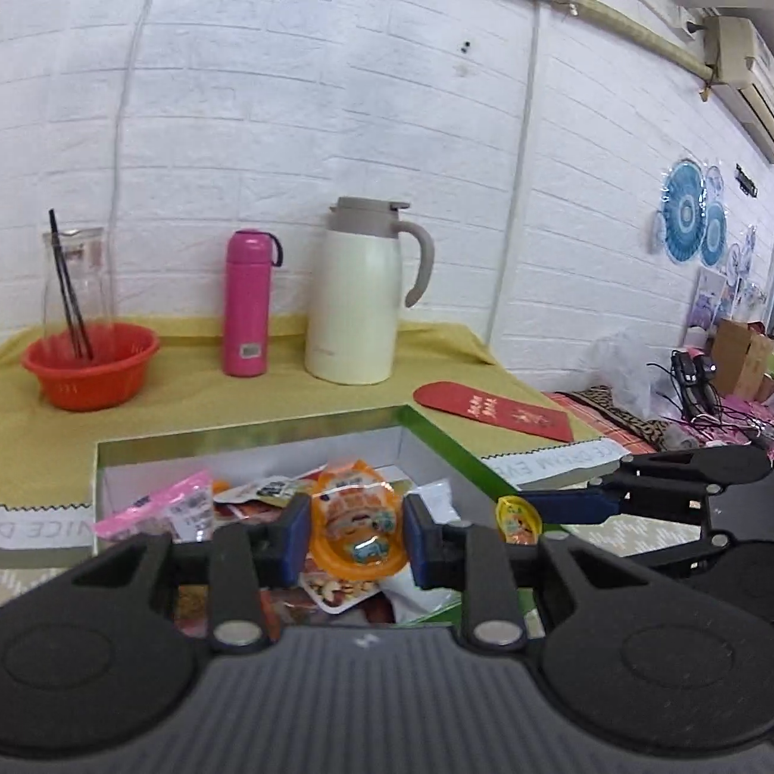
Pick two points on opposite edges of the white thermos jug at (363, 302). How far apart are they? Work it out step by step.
Physical size ≈ 26.5 cm
Opposite edges: (340, 384), (392, 200)
Apparent size = √((392 - 340)² + (384 - 200)²) = 191 px
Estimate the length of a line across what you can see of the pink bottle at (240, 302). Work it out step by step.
Physical size ≈ 6.3 cm
Opposite edges: (223, 301), (269, 306)
Apparent size = √((269 - 223)² + (306 - 301)²) = 46 px
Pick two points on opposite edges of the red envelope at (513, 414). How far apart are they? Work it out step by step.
Physical size ≈ 22.9 cm
Opposite edges: (418, 389), (572, 430)
Apparent size = √((572 - 418)² + (430 - 389)²) = 159 px
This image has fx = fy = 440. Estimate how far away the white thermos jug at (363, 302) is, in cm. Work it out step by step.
Distance from the camera = focal length × physical size / apparent size = 440 × 26.5 / 191 = 61.0 cm
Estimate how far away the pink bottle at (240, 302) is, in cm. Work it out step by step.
Distance from the camera = focal length × physical size / apparent size = 440 × 6.3 / 46 = 60.3 cm
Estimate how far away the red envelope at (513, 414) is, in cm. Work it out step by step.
Distance from the camera = focal length × physical size / apparent size = 440 × 22.9 / 159 = 63.4 cm
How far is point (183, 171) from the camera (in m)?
0.519
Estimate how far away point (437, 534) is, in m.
0.113
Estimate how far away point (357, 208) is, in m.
0.552
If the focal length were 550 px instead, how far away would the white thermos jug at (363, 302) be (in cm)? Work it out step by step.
Distance from the camera = focal length × physical size / apparent size = 550 × 26.5 / 191 = 76.3 cm
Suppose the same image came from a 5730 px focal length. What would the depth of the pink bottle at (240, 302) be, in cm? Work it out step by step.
Distance from the camera = focal length × physical size / apparent size = 5730 × 6.3 / 46 = 784.8 cm
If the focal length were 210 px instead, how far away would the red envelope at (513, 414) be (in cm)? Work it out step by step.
Distance from the camera = focal length × physical size / apparent size = 210 × 22.9 / 159 = 30.2 cm
